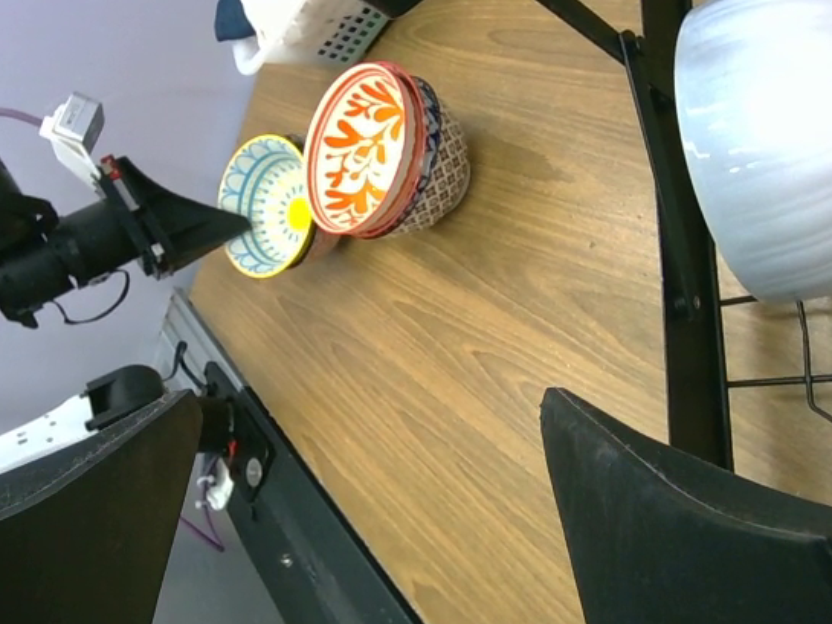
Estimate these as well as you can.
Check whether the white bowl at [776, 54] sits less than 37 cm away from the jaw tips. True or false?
true
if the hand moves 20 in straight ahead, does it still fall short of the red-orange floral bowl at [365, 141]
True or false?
false
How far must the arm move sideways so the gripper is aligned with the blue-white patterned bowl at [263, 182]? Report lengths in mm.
left: 108 mm
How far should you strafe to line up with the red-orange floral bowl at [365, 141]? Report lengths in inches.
left: 0.4 in
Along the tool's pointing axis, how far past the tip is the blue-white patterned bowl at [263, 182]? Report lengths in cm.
around 37.1 cm
